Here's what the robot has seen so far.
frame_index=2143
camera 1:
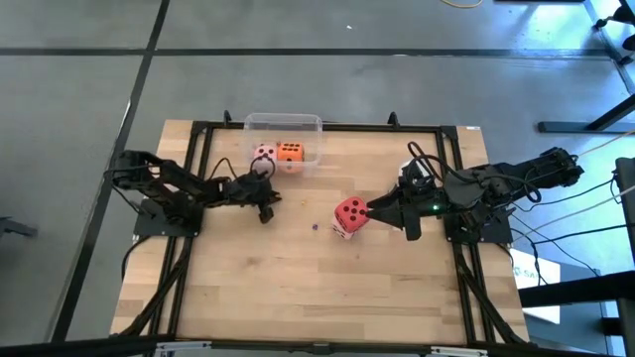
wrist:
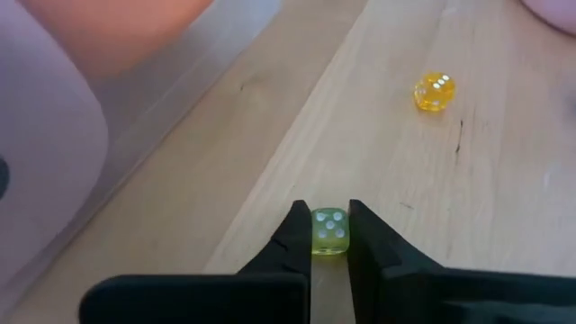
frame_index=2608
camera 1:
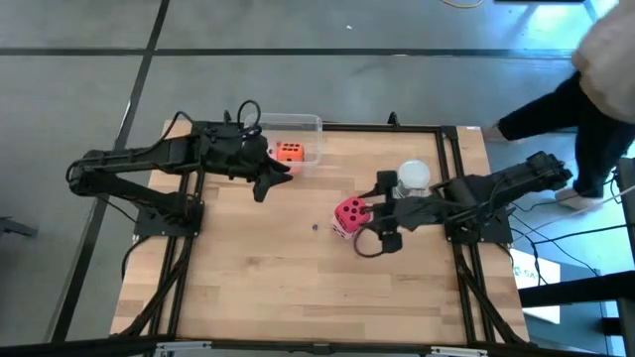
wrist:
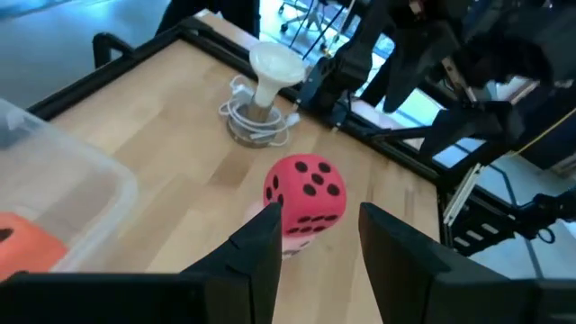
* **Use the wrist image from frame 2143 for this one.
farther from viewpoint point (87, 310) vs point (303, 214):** point (303, 214)
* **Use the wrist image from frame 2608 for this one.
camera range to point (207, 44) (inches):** 27
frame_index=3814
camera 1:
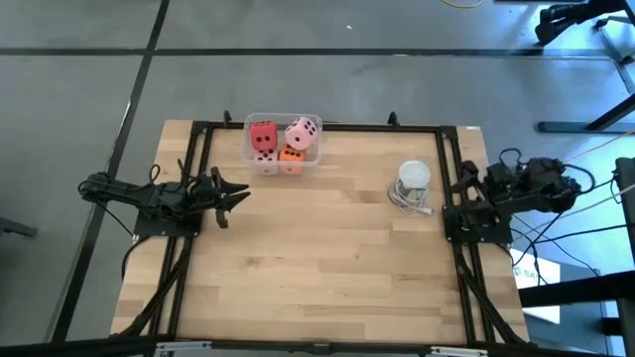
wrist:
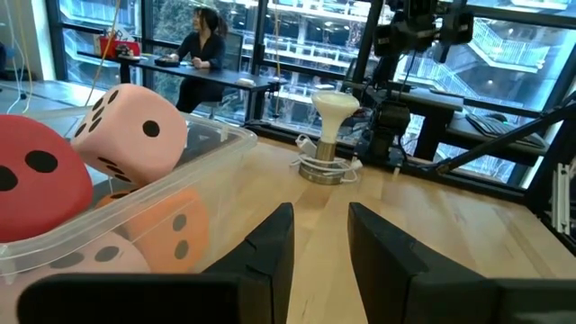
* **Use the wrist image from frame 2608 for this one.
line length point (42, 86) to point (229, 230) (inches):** 61
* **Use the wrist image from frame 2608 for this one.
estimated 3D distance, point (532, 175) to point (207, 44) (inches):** 146
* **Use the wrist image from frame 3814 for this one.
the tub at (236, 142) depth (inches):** 12
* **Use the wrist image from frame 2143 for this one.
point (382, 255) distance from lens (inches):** 3
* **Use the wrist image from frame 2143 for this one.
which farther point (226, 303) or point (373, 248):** point (373, 248)
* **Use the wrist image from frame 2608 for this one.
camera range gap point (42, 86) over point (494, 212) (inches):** 27
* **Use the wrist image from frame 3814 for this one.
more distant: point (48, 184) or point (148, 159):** point (148, 159)
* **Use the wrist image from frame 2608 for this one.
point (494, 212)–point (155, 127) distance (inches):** 31
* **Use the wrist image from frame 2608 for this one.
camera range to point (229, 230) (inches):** 17
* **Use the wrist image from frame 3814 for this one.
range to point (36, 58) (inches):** 137
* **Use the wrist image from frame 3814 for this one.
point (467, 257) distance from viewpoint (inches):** 16
